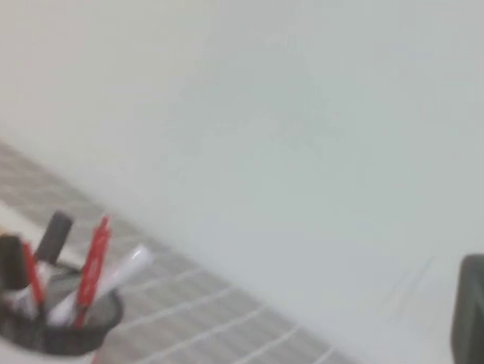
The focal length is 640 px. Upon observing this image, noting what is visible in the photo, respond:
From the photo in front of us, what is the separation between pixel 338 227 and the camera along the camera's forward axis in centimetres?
69.5

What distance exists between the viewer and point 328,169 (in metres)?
0.695

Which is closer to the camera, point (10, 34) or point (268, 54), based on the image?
point (268, 54)

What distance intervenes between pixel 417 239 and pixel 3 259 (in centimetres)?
41.1

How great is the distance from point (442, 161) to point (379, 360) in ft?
0.726

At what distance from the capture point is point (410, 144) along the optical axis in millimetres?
653

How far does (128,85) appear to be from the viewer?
808 mm

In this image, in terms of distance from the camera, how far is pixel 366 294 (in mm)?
686

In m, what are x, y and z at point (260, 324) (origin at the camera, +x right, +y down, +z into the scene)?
(0.021, 0.159, 0.721)

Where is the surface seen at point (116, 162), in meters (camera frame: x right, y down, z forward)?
(-0.159, -0.024, 0.824)

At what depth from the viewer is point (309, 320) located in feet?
2.356

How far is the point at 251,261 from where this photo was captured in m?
0.746

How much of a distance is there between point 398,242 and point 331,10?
0.256 meters

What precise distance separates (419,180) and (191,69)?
297mm

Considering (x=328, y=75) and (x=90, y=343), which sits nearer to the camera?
(x=90, y=343)

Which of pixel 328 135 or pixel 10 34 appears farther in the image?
pixel 10 34

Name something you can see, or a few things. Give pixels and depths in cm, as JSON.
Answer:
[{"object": "pen", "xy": [93, 270], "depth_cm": 41.1}]

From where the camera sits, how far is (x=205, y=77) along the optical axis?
29.78 inches
